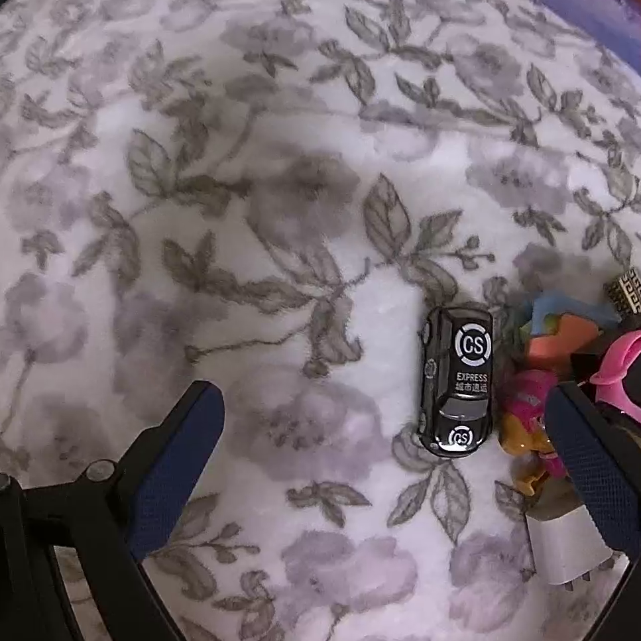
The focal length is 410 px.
<question>With the gripper opened to 2 cm, will the black toy car fit between the fingers?</question>
<answer>no</answer>
<question>I want to know how far the white charger is from the camera.</question>
<answer>14.8 cm, roughly.</answer>
